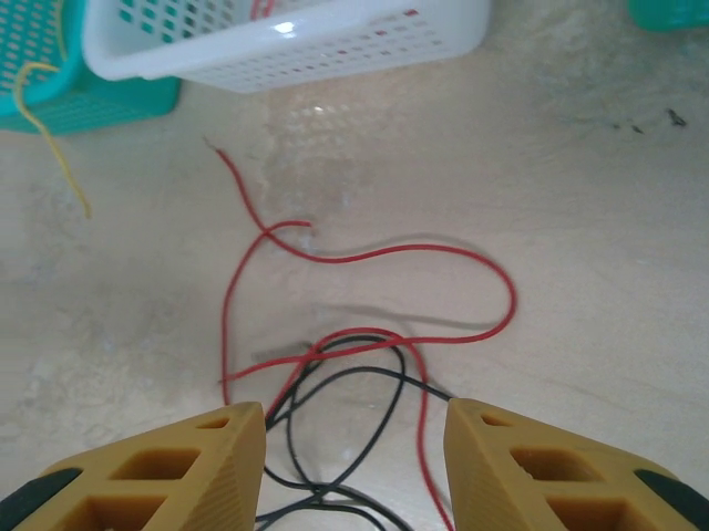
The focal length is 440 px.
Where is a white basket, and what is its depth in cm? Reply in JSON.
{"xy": [203, 41], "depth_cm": 21.8}
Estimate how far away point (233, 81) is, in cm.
29.8
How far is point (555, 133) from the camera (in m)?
0.235
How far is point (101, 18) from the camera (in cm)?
27.1
